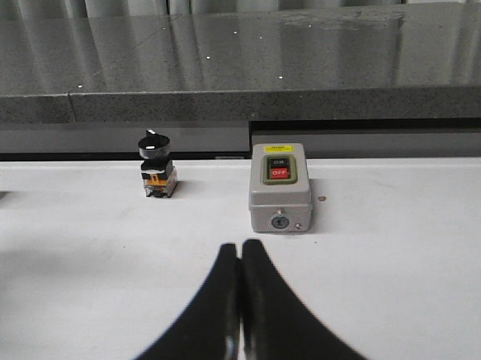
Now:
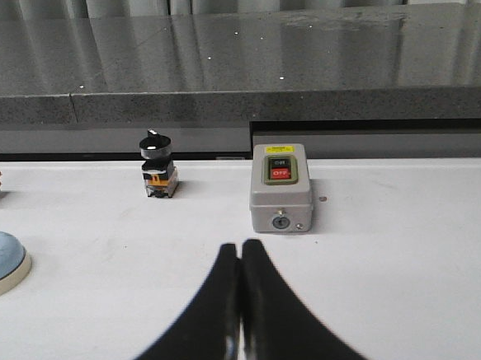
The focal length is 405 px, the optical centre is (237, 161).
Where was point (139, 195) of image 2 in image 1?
[138, 195]
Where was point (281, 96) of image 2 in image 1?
[280, 96]
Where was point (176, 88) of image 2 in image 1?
[174, 88]
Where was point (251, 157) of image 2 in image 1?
[250, 157]
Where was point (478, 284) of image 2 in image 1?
[478, 284]
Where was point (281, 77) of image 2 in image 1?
[280, 77]
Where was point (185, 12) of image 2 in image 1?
[184, 12]
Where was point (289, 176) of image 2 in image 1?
[288, 176]
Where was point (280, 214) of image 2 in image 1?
[279, 214]
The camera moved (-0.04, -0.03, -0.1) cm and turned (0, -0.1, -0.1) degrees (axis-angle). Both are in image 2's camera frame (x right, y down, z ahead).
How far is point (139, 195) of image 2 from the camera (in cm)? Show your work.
Match in image 1: (138, 195)
Lens distortion: small
With the camera's turn undone = (138, 195) rotated by (0, 0.1, 0.1) degrees = (139, 195)
Parallax in x = 139 - 139 = 0 px, too small to triangulate
Depth by eye ≈ 47.2 cm
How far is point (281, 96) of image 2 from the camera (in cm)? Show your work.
Match in image 1: (280, 96)
Lens distortion: small
With the camera's turn undone = (280, 96) rotated by (0, 0.1, 0.1) degrees = (281, 96)
Parallax in x = 281 - 281 = 0 px, too small to triangulate
Depth by eye ≈ 47.8 cm
